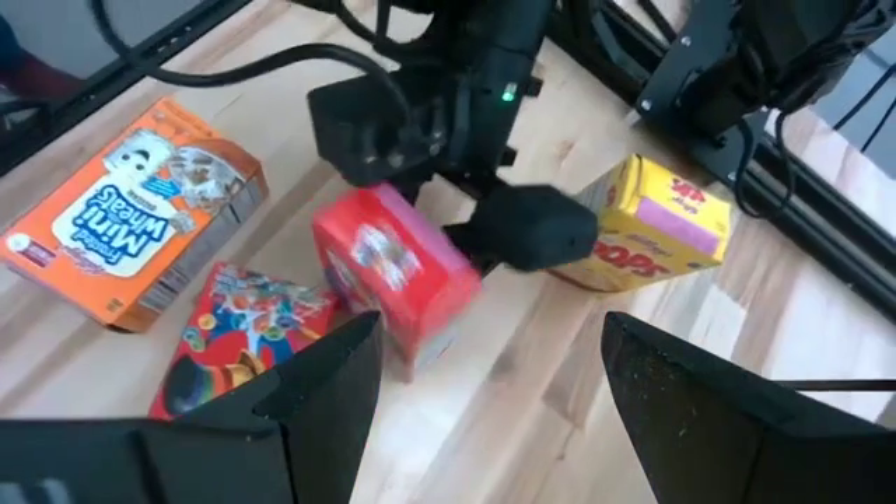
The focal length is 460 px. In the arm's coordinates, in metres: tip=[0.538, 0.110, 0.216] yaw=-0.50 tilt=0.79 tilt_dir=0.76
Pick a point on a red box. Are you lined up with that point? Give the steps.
Red box: pixel (259, 317)
Going straight down, the gripper lands at: (372, 398)
Error right in the picture: about -0.072 m
Error up in the picture: about 0.038 m
Picture right, in the arm's axes = (cos(yaw), sin(yaw)) = (cos(-0.50), sin(-0.50)) = (0.878, -0.479)
Picture up, in the arm's axes = (-sin(yaw), cos(yaw)) = (0.479, 0.878)
Move = error right * picture right + error up * picture up = -0.072 * (0.878, -0.479) + 0.038 * (0.479, 0.878) = (-0.045, 0.068) m
Goal = tip + move = (0.538, 0.110) + (-0.045, 0.068) = (0.493, 0.178) m
Length of the move = sqrt((-0.045)^2 + 0.068^2) = 0.082 m
Lined up (within 0.02 m)? 0.082 >= 0.02, so no
